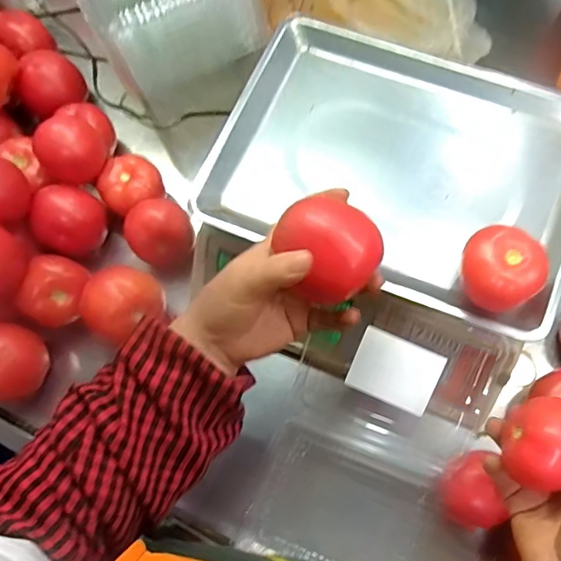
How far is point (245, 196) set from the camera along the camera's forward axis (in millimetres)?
482

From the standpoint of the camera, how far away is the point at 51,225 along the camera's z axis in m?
0.559

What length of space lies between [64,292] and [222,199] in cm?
20.8

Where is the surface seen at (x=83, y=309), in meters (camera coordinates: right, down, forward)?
(-0.190, 0.035, 0.521)

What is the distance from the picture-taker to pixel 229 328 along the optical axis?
0.344 m

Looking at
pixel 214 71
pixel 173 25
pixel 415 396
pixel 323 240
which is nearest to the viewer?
pixel 323 240

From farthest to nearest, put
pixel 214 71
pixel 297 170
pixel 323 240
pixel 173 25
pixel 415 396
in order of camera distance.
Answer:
pixel 214 71, pixel 173 25, pixel 297 170, pixel 415 396, pixel 323 240

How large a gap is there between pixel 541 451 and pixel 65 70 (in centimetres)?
66.9

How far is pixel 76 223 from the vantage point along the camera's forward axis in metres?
0.575

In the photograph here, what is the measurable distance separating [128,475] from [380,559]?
25.7 centimetres

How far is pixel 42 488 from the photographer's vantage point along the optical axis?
32.7 cm

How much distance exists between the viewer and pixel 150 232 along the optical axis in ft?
1.764

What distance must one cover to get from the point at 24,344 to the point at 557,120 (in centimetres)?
56.2

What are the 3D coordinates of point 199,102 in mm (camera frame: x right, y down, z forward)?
(-88, -201, 636)

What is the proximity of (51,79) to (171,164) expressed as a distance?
15.1cm

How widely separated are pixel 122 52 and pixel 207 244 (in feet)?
0.700

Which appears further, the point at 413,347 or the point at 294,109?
the point at 294,109

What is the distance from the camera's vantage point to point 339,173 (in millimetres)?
501

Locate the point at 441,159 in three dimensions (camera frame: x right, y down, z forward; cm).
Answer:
(16.4, -11.7, 49.2)

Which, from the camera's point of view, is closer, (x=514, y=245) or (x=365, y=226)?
(x=365, y=226)

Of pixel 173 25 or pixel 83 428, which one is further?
pixel 173 25

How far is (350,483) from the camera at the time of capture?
0.464 meters

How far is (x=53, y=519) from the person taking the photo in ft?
1.055
